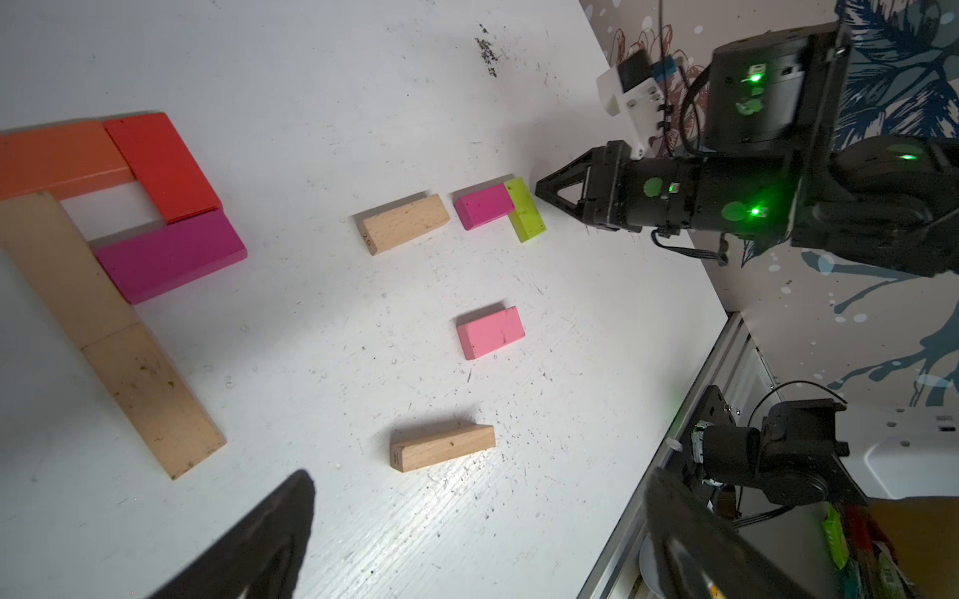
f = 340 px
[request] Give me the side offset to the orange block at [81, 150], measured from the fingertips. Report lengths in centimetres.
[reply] left 21.0cm
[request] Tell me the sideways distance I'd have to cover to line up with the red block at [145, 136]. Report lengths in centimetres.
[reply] left 19.2cm
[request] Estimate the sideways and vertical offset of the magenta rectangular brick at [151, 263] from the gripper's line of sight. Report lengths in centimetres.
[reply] left 17.8cm and up 1.9cm
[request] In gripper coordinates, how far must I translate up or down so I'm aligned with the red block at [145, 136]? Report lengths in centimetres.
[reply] up 7.6cm
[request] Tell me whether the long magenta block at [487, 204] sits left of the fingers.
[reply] no
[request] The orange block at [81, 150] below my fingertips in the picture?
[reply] no
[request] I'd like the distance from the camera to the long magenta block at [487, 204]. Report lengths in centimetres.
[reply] 32.7cm
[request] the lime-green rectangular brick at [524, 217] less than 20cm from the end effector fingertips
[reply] no
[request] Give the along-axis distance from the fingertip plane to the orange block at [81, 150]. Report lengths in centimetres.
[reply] 12.9cm
